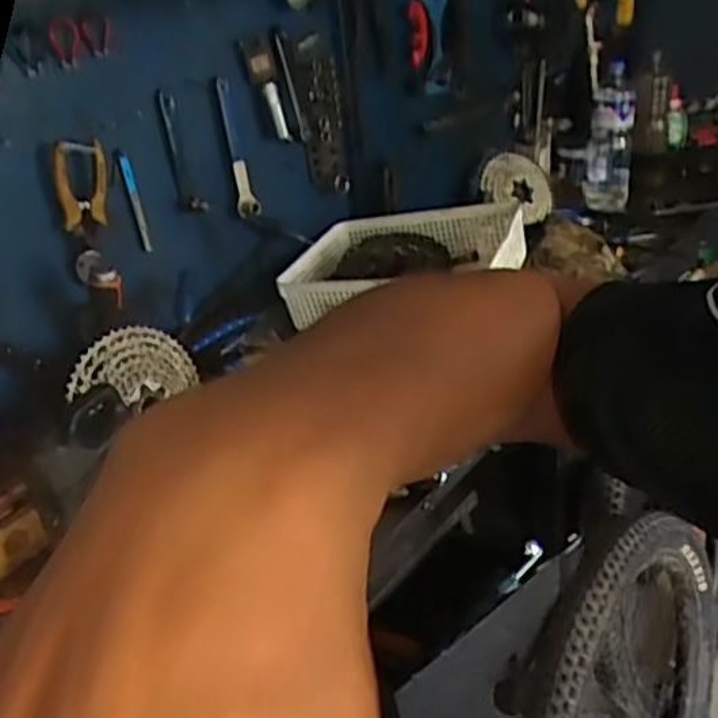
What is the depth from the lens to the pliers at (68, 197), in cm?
89.3
